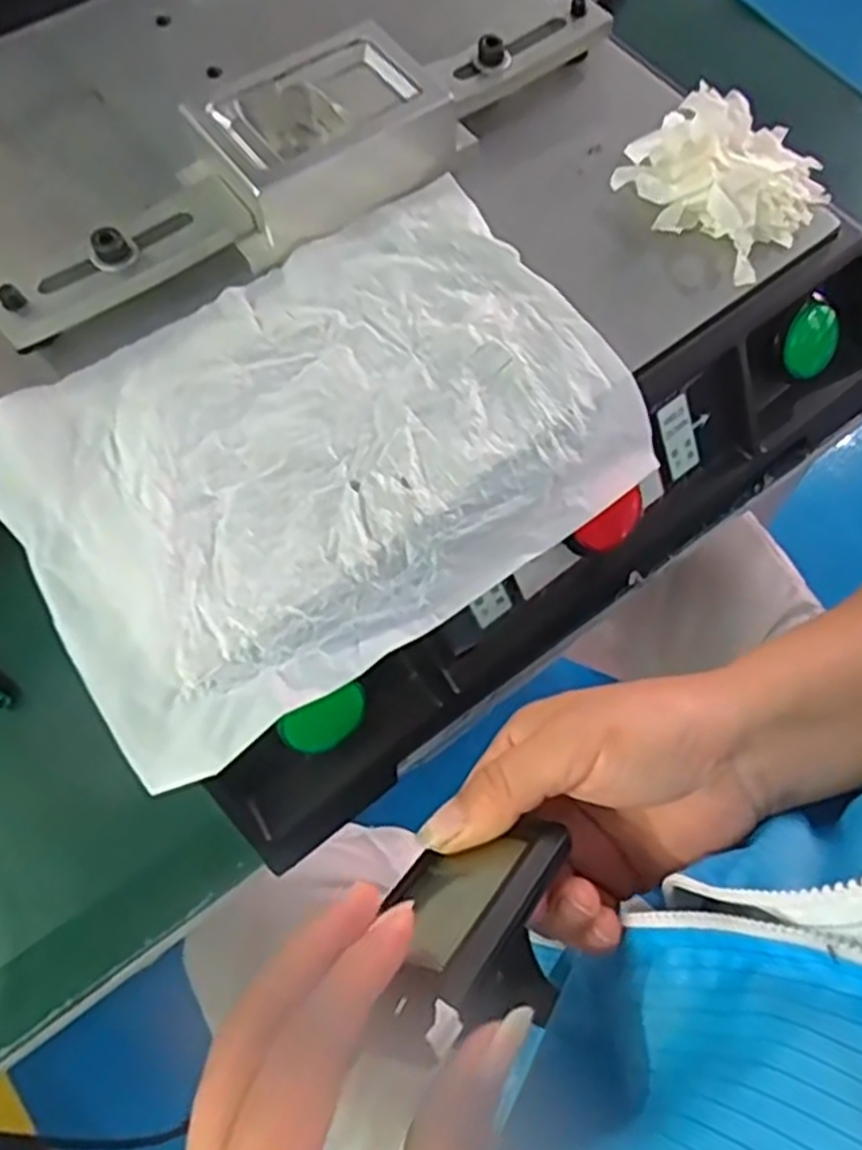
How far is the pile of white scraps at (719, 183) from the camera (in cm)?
38.1
